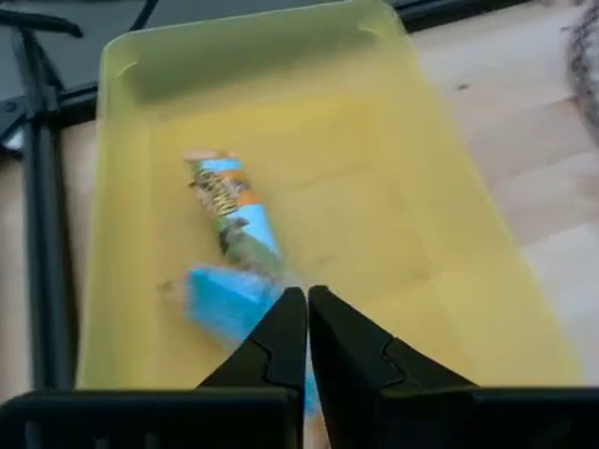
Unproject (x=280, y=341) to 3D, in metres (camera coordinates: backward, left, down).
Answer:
(-0.073, 0.004, 0.021)

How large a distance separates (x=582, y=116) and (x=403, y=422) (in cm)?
35.8

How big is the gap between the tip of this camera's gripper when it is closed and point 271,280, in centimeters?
11.6

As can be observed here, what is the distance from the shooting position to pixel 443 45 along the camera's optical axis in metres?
0.37

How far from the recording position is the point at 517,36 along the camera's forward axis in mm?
379

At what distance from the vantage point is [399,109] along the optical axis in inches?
12.81

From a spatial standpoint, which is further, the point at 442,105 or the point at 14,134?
the point at 442,105

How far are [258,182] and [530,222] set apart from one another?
0.18m

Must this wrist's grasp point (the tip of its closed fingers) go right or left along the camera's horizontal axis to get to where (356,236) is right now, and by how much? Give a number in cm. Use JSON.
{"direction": "right", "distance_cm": 3.5}

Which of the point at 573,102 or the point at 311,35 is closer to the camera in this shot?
the point at 311,35

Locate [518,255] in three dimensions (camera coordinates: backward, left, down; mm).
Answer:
(-265, -137, 19)

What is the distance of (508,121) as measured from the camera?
325mm

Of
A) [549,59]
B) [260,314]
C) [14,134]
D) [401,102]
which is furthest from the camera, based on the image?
[549,59]

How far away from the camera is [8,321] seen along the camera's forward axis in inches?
8.85

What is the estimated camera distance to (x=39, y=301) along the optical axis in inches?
8.55

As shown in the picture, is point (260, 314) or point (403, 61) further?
point (403, 61)

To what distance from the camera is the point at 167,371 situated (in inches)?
8.43

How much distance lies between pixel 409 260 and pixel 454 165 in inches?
3.46

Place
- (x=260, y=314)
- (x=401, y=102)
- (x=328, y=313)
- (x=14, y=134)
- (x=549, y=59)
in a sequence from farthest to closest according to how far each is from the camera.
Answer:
(x=549, y=59) > (x=401, y=102) > (x=14, y=134) > (x=260, y=314) > (x=328, y=313)

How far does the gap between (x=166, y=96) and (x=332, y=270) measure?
0.17 m

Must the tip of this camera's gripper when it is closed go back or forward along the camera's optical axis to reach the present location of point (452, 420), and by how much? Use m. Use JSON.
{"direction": "back", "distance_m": 0.071}

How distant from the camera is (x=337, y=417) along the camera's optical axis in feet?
0.25

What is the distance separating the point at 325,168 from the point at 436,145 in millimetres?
87

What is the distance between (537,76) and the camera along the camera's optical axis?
1.152 ft

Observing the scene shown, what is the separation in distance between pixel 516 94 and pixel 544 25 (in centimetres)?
10.3

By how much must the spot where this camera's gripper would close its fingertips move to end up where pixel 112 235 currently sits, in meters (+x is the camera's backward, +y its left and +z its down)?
(-0.119, 0.111, -0.014)

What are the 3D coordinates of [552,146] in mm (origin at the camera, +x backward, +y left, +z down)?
(-312, -185, -57)
